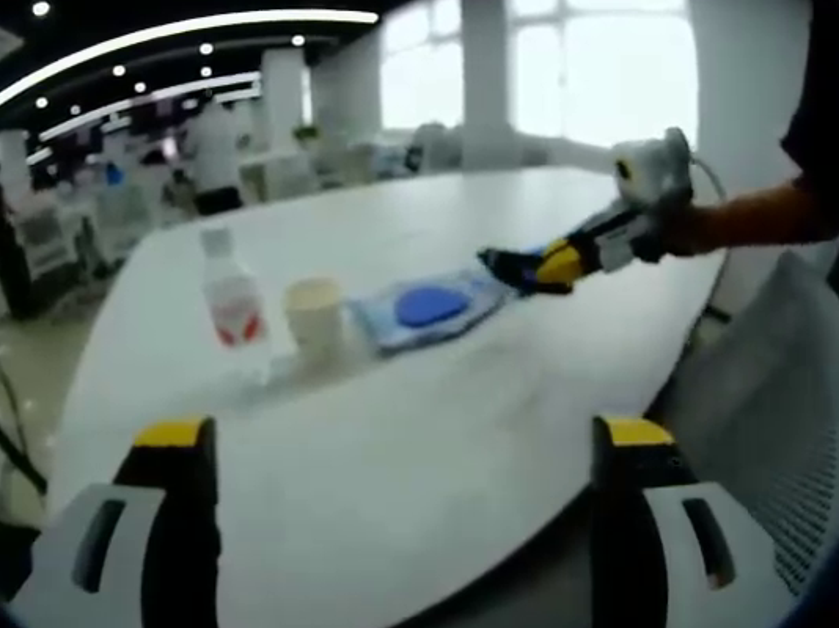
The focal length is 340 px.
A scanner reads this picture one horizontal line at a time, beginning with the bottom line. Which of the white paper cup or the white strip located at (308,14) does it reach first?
the white paper cup
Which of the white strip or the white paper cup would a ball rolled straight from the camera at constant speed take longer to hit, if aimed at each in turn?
the white strip
